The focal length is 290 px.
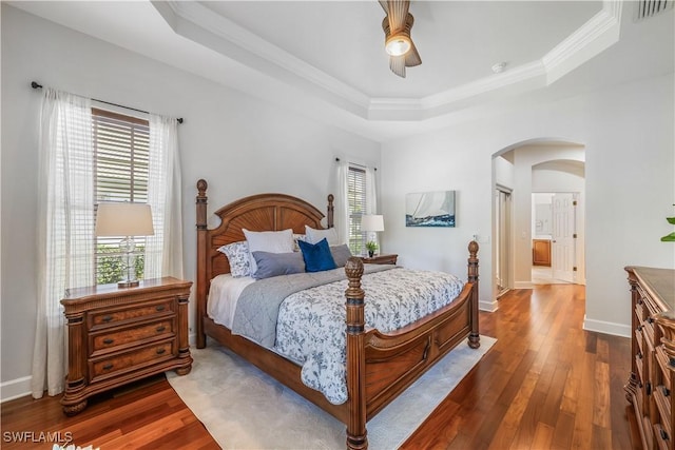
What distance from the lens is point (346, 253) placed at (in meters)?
3.68

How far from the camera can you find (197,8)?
2.49 metres

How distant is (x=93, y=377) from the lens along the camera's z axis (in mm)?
2074

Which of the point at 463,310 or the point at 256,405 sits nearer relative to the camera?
the point at 256,405

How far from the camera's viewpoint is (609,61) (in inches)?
115

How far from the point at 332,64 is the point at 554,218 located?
679cm

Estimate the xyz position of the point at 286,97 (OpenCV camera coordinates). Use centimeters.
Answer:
(-65, -163, 371)

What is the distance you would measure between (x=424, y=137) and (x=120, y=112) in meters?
4.35

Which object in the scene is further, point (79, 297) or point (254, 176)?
point (254, 176)

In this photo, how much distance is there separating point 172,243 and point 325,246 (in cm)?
158

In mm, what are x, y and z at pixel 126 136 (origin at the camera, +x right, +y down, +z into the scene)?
(-1980, -830, 2713)

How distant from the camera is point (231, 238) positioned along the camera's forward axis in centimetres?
336

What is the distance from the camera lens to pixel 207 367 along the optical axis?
8.70 ft

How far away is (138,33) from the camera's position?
2.48 m

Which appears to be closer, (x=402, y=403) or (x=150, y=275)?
(x=402, y=403)

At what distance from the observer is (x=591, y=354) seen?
2.92m

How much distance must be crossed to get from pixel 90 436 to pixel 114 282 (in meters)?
1.20

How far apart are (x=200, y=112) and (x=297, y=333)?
8.73 feet

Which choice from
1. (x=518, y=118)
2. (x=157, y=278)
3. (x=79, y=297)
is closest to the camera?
(x=79, y=297)

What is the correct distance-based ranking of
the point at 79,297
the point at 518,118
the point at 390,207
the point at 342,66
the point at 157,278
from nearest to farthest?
the point at 79,297, the point at 157,278, the point at 342,66, the point at 518,118, the point at 390,207

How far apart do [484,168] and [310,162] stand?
269cm

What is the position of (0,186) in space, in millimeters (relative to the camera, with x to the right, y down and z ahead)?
(-2453, -284, 2109)

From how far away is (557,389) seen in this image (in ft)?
7.57
